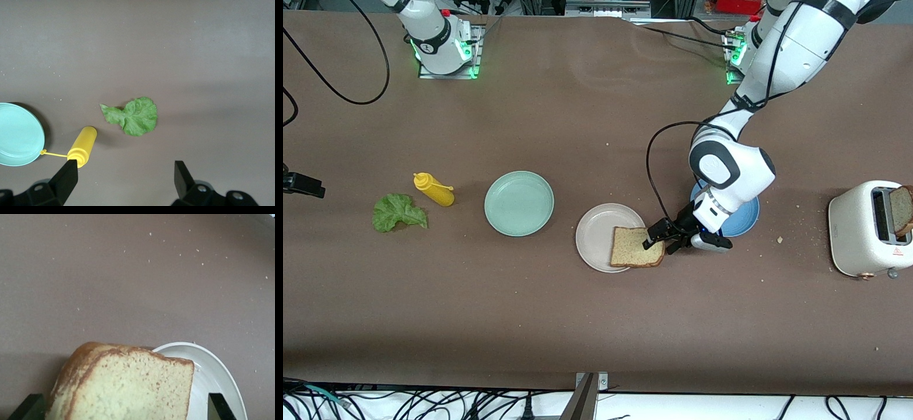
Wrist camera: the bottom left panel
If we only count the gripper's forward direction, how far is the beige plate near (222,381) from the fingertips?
15 centimetres

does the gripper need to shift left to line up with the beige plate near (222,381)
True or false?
False

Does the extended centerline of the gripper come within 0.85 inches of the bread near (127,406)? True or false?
True

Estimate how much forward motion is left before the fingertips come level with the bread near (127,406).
1 centimetre

